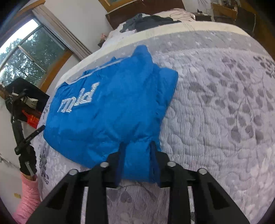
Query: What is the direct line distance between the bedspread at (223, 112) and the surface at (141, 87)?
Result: 14 centimetres.
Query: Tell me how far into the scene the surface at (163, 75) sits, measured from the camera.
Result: 16 centimetres.
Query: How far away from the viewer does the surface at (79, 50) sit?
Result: 159 centimetres.
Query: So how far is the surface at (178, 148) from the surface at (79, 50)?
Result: 238 centimetres.
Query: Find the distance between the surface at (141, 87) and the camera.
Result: 14 centimetres.
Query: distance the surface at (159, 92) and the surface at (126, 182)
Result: 15 centimetres.
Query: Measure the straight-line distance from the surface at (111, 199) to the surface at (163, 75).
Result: 23 centimetres.
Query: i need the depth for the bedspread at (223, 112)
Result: 13 centimetres.
